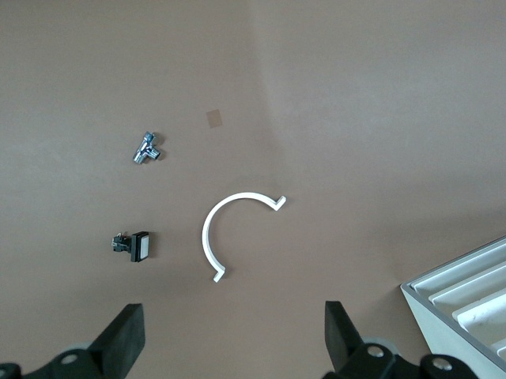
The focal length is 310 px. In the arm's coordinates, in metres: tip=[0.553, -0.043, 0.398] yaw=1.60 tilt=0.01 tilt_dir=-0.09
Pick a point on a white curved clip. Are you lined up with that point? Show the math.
White curved clip: pixel (245, 195)
Where the gripper would land: (250, 204)
Gap right in the image ≈ -0.009 m
Gap up in the image ≈ 0.017 m
Image right, in the arm's axes = (cos(yaw), sin(yaw)) = (cos(1.60), sin(1.60)) = (-0.029, 1.000)
Image up, in the arm's axes = (-sin(yaw), cos(yaw)) = (-1.000, -0.029)
Move = gap right · image right + gap up · image up = -0.009 · (-0.029, 1.000) + 0.017 · (-1.000, -0.029) = (-0.017, -0.009) m
Goal = tip + move = (0.553, -0.043) + (-0.017, -0.009) = (0.536, -0.052) m
Length of the move = √((-0.017)² + (-0.009)²) = 0.019 m
Lined up (within 0.02 m)? 0.019 < 0.02, so yes
